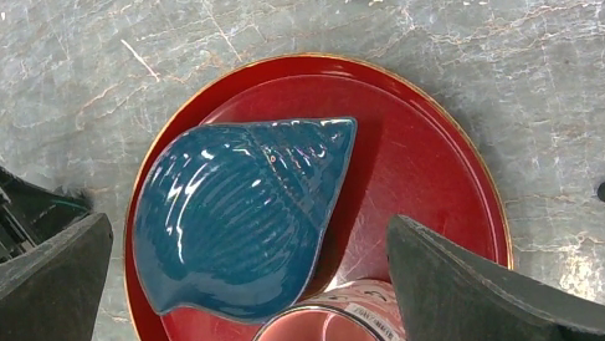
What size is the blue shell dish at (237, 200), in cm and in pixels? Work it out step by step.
Physical span ≈ 14.6 cm
Edges: (231, 318), (250, 124)
Apparent span = √((250 - 231)² + (318 - 124)²) = 195 px
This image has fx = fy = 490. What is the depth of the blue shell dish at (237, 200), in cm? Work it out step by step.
Distance from the camera = focal length · physical span / apparent span = 490 · 14.6 / 195 = 36.7 cm
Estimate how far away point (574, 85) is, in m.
0.306
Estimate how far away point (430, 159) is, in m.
0.337
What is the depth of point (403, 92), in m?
0.338
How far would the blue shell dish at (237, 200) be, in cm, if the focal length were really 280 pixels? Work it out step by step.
Distance from the camera = focal length · physical span / apparent span = 280 · 14.6 / 195 = 21.0 cm
